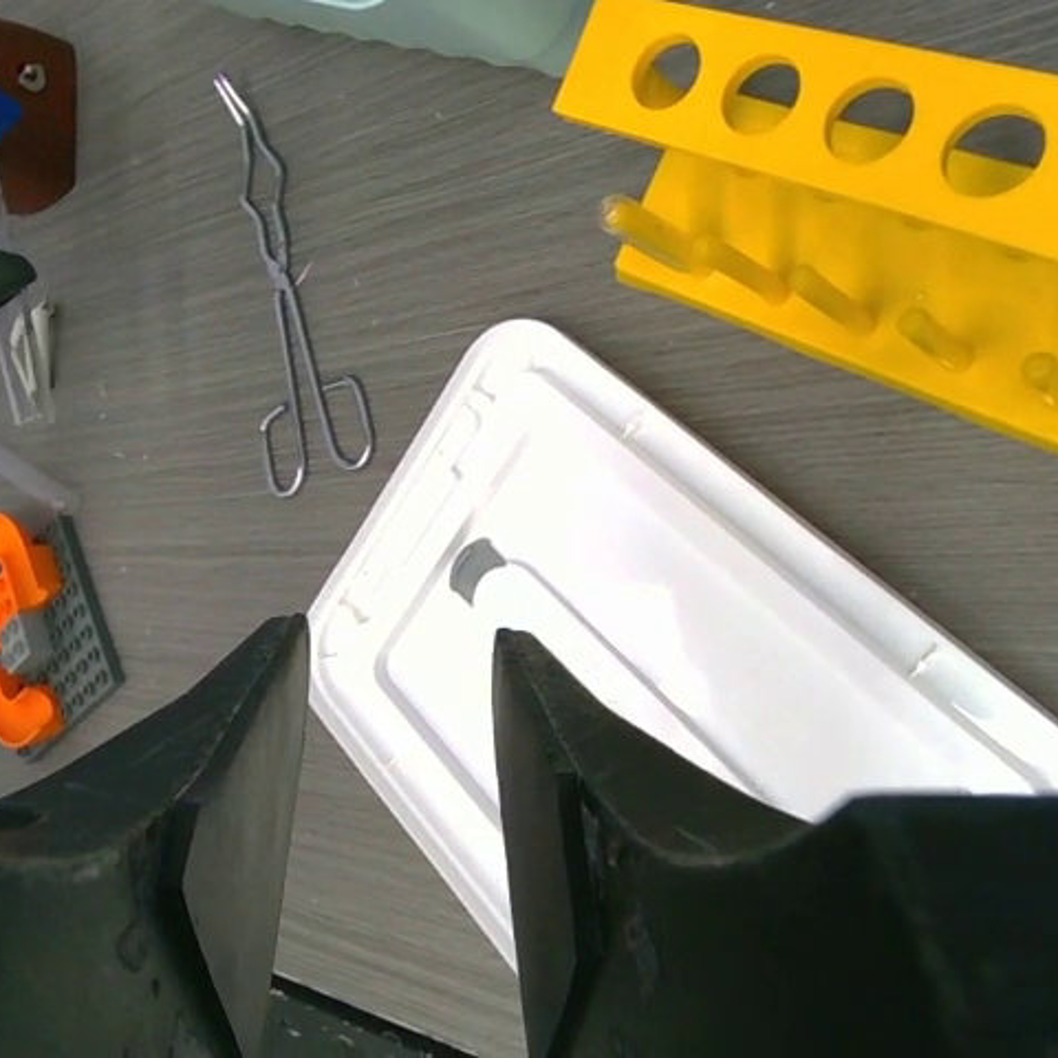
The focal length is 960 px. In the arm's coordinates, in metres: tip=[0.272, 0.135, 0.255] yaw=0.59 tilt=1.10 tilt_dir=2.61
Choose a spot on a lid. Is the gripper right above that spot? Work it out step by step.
Lid: at (567, 527)
Going straight down, the gripper lands at: (840, 613)
Gap right in the picture ≈ -0.110 m
Gap up in the picture ≈ 0.033 m
Picture right, in the arm's axes = (cos(yaw), sin(yaw)) = (cos(0.59), sin(0.59)) = (0.831, 0.556)
Picture up, in the arm's axes = (-sin(yaw), cos(yaw)) = (-0.556, 0.831)
Move = gap right × picture right + gap up × picture up = -0.110 × (0.831, 0.556) + 0.033 × (-0.556, 0.831) = (-0.110, -0.034) m
New position = tip + move = (0.272, 0.135) + (-0.110, -0.034) = (0.162, 0.101) m
Distance to move = √((-0.110)² + (-0.034)²) = 0.115 m
Lined up (within 0.02 m)? 0.115 ≥ 0.02, so no
